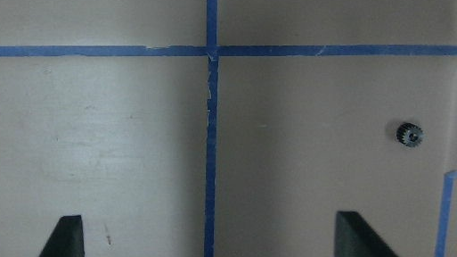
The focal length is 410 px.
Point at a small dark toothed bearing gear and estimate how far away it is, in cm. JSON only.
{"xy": [410, 134], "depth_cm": 40.0}
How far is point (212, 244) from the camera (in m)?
0.424
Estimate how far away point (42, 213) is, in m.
0.417
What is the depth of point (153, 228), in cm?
42.0
